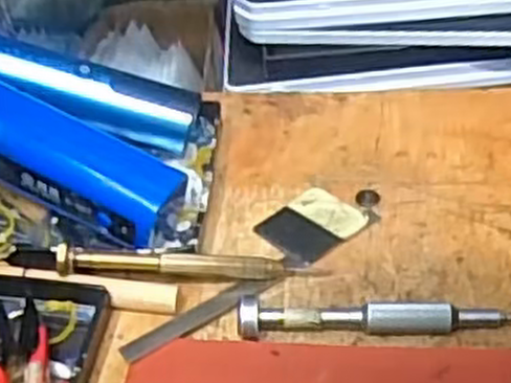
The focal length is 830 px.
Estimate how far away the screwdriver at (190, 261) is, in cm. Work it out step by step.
Edges: (56, 261), (329, 273)
Physical size across the view ≈ 11.3 cm
Size in the image = √((329 − 56)² + (273 − 261)²) = 273 px
Distance from the camera = focal length × physical size / size in the image = 830 × 11.3 / 273 = 34.4 cm
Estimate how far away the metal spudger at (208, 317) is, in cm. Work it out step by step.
Edges: (124, 361), (277, 278)
Physical size across the view ≈ 7.1 cm
Size in the image = √((277 − 124)² + (361 − 278)²) = 174 px
Distance from the camera = focal length × physical size / size in the image = 830 × 7.1 / 174 = 33.9 cm
